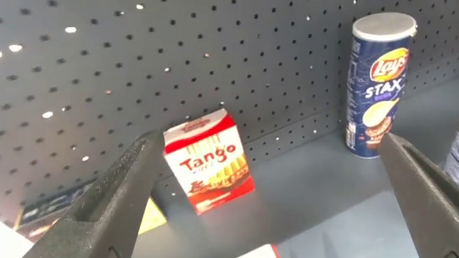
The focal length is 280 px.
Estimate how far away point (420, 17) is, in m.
0.458
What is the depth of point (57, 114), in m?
0.324
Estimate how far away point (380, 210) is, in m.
0.393
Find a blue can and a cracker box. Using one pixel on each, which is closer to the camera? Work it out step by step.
Blue can: pixel (383, 30), depth ~ 33.7 cm
Cracker box: pixel (204, 156), depth ~ 37.9 cm
Depths: 33.7 < 37.9
Answer: blue can
